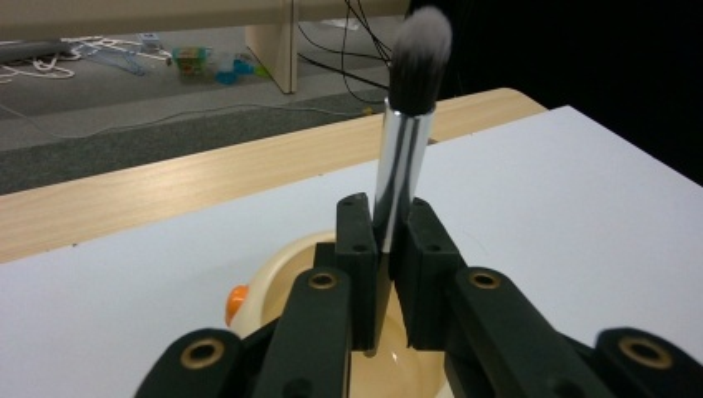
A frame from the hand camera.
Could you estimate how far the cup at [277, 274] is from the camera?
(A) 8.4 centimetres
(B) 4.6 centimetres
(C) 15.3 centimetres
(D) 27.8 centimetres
C
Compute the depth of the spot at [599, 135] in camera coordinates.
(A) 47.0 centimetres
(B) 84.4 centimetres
A
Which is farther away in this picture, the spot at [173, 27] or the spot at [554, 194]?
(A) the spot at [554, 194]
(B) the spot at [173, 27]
B
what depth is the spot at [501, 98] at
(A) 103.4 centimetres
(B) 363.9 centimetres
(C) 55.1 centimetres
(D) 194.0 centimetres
C
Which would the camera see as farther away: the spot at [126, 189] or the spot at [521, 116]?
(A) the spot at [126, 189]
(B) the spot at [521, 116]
B
